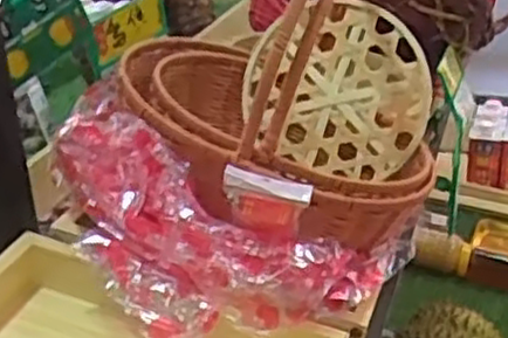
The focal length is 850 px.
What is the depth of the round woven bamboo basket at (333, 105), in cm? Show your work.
Opposite edges: (241, 90), (433, 90)
Real size ≈ 21.5 cm
Apparent size = 433 − 241 = 192 px
Distance = focal length × real size ÷ apparent size = 850 × 21.5 ÷ 192 = 95.2 cm
